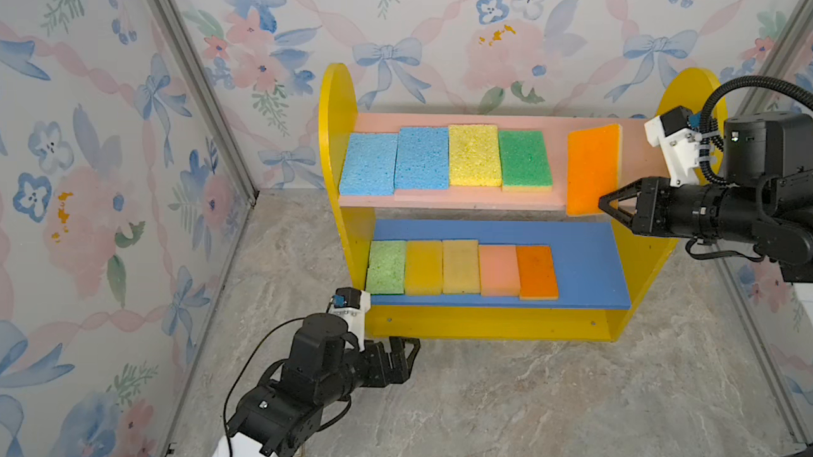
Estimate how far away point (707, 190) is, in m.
0.497
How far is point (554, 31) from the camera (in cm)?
94.4
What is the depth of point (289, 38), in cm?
95.3
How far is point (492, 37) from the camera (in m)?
0.955
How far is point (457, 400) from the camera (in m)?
0.895
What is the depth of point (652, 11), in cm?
91.5
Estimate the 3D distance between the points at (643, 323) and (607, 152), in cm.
51.7
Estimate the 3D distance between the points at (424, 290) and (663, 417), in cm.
49.9
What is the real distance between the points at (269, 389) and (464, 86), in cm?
74.4
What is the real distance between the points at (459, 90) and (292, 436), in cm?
78.1
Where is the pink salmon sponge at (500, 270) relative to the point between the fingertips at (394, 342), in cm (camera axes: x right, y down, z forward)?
18.5, -11.3, 9.2
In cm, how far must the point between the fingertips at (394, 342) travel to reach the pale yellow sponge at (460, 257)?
21.3
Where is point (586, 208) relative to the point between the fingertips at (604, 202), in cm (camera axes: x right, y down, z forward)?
-2.3, 0.8, 0.5
